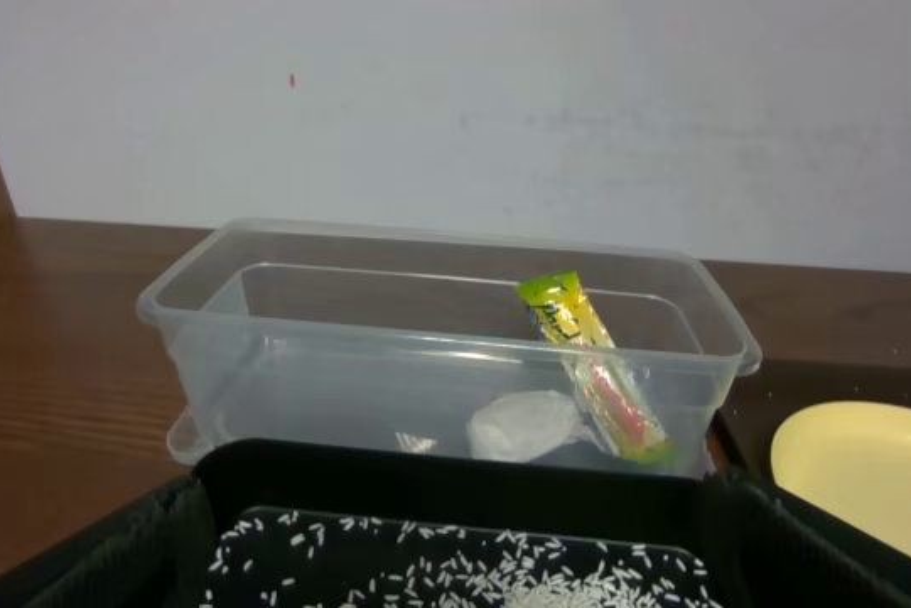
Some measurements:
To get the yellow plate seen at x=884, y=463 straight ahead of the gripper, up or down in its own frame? Down.
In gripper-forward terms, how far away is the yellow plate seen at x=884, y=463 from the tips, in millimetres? 187mm.
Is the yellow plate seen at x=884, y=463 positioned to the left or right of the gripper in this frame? Right.
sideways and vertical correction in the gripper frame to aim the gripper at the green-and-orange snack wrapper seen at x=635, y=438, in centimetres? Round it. Right: 10cm, down: 12cm.
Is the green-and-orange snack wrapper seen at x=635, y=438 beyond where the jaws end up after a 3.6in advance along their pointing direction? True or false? True.
